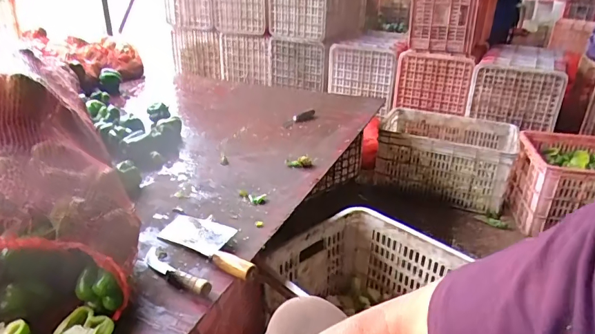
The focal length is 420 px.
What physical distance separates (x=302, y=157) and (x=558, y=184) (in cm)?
81.2

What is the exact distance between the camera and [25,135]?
2.339ft

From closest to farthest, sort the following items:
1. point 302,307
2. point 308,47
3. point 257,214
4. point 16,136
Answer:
point 302,307 → point 16,136 → point 257,214 → point 308,47

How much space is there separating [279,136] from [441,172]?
653 millimetres

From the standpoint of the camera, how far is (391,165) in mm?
1671

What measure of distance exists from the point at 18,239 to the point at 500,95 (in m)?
1.626

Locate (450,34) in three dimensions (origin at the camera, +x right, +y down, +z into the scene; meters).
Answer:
(0.631, -0.548, 1.744)

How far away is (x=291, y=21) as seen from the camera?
2.175 meters

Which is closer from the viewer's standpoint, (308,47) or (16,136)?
(16,136)

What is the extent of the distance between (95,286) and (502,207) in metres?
1.395

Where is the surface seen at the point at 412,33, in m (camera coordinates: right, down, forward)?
(0.489, -0.568, 1.797)

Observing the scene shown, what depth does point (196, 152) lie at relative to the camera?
123.7 centimetres

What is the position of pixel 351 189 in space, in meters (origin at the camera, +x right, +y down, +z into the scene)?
(0.215, 0.089, 1.673)

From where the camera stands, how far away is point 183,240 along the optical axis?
831mm

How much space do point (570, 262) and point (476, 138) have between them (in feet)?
5.249

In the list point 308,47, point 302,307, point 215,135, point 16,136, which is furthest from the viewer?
point 308,47

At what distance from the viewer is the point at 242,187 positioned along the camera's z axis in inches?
40.43

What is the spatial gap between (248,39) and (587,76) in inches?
62.50

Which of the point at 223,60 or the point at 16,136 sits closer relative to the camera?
the point at 16,136

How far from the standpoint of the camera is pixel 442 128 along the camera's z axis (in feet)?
5.825

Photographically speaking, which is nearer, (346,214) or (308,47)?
(346,214)

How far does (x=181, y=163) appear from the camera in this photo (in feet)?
3.778

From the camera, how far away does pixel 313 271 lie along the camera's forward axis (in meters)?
1.025
